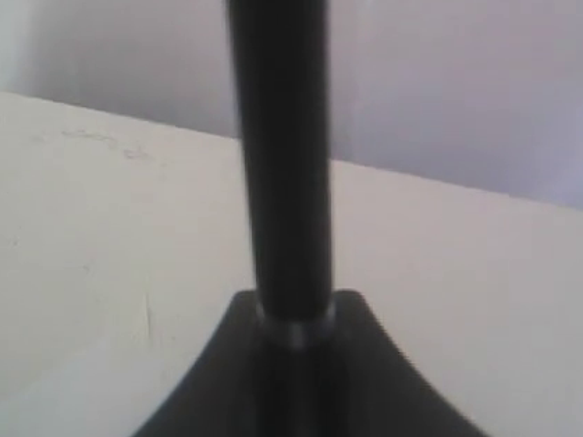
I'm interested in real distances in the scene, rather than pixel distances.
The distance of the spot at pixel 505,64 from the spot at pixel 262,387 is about 450 mm.
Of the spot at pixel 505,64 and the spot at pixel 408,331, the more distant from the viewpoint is the spot at pixel 505,64.
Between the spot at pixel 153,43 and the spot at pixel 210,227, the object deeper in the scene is the spot at pixel 153,43.
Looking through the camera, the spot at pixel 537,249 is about 462 mm away.
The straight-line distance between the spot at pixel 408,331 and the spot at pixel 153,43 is 312 mm.
